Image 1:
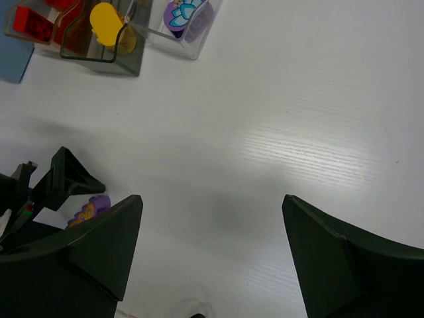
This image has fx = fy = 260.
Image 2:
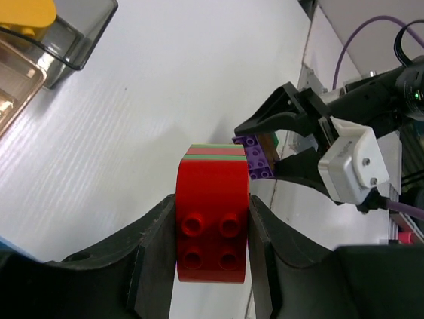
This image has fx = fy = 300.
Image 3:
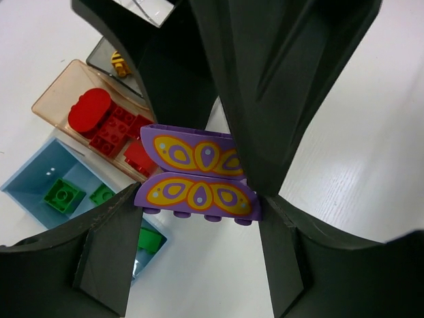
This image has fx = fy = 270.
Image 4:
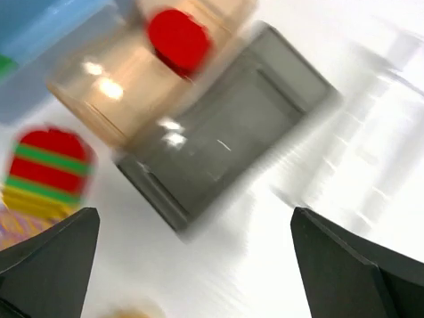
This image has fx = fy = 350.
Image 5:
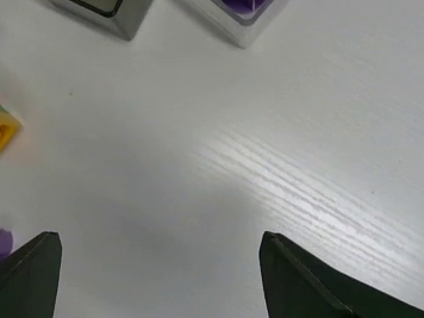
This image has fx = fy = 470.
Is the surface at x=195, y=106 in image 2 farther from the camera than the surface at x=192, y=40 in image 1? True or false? True
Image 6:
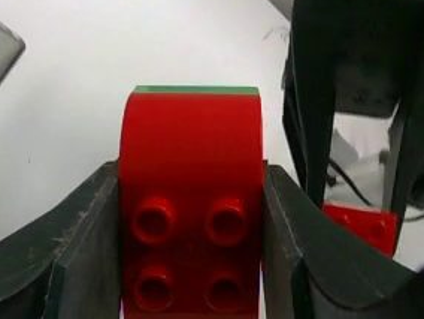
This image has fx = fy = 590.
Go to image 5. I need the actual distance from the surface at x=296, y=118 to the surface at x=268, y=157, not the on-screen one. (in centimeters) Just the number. 3.5
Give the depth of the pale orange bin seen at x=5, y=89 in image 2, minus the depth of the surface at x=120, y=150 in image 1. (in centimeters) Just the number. -12.3
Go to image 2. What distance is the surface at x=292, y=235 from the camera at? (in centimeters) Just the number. 9.0
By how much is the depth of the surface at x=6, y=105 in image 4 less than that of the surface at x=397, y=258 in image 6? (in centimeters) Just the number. 43.7
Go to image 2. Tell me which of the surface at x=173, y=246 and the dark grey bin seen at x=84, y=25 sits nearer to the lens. surface at x=173, y=246
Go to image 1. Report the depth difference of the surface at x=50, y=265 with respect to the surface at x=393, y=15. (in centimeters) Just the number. -23.4
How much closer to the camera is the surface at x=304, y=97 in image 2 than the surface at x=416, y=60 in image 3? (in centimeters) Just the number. 10.6
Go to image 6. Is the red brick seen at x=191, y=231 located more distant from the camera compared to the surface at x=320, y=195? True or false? False
